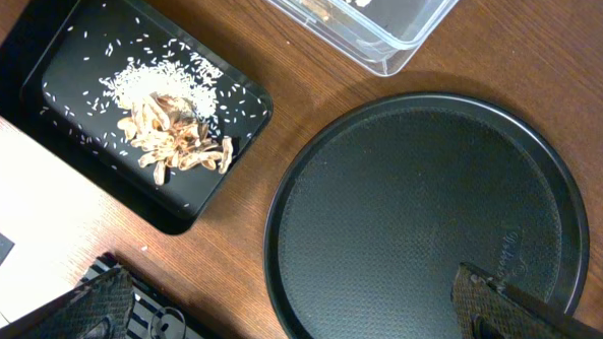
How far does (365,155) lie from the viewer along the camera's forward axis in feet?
1.26

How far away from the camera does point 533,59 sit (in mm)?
378

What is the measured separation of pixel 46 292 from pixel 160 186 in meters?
0.20

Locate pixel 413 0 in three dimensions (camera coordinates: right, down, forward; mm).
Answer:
(125, -190, 368)

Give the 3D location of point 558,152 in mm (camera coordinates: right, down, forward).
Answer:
(300, -20, 385)

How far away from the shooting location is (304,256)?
0.39 meters

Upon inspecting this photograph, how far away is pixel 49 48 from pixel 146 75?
0.388 ft

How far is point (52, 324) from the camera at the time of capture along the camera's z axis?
64 millimetres

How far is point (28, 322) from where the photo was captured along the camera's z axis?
0.206 ft

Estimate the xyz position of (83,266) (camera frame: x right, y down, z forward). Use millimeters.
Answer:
(-264, 118, 394)

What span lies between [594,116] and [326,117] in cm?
31.0

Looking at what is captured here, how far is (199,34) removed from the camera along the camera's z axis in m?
0.37

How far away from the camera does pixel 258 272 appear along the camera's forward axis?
0.40 metres

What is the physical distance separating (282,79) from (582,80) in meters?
0.34

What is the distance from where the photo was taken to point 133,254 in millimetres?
393

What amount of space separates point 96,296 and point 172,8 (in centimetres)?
37.5

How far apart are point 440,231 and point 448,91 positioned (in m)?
0.16

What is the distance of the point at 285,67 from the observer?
37.6cm
